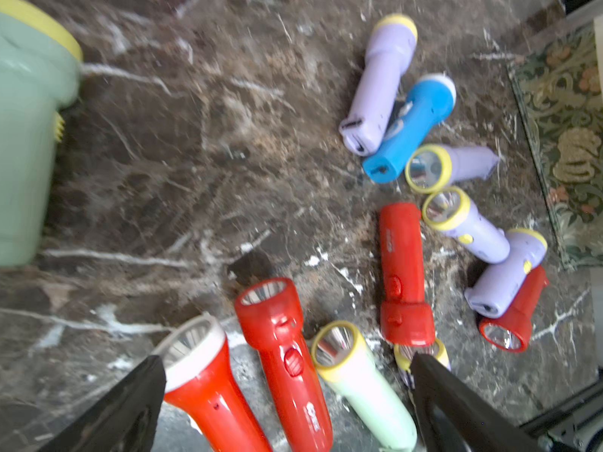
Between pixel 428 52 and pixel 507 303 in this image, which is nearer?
pixel 507 303

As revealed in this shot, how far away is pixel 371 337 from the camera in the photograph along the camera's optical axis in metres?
0.25

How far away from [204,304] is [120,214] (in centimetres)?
8.1

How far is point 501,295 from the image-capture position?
0.30 metres

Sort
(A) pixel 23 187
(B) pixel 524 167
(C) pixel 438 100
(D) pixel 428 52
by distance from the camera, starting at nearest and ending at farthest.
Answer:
1. (A) pixel 23 187
2. (C) pixel 438 100
3. (D) pixel 428 52
4. (B) pixel 524 167

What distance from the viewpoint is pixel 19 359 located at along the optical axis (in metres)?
0.13

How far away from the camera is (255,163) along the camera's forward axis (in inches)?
8.19

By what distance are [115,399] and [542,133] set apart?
0.59 metres

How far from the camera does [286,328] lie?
0.17 m

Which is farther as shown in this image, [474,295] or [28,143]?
[474,295]

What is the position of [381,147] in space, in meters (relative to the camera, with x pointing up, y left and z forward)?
(0.068, -0.073, 0.241)

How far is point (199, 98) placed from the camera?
190mm

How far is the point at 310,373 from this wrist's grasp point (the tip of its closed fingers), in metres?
0.10

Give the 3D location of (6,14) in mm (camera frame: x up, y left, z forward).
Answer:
(93, 138, 109)

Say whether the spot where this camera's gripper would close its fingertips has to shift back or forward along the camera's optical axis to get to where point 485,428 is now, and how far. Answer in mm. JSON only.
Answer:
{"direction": "back", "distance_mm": 30}

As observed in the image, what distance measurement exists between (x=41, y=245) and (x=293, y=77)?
0.22 metres

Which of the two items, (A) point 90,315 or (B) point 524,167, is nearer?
(A) point 90,315

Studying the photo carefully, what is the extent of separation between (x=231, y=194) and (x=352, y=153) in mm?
131

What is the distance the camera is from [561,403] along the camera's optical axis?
42.6cm

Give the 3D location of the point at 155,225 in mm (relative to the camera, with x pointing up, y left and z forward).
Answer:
(1, 102, 170)

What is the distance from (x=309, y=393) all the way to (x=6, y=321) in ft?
0.61

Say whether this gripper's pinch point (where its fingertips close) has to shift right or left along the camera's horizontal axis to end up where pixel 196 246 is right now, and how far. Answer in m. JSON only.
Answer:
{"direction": "left", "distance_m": 0.072}

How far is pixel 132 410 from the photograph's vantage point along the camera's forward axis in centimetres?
7.2

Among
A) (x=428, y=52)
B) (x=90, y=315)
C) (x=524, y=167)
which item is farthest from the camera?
(x=524, y=167)

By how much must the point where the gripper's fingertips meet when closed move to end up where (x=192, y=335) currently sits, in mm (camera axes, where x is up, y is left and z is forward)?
(-14, 63, 59)

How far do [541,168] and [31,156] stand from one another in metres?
0.62

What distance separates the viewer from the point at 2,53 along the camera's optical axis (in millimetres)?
110
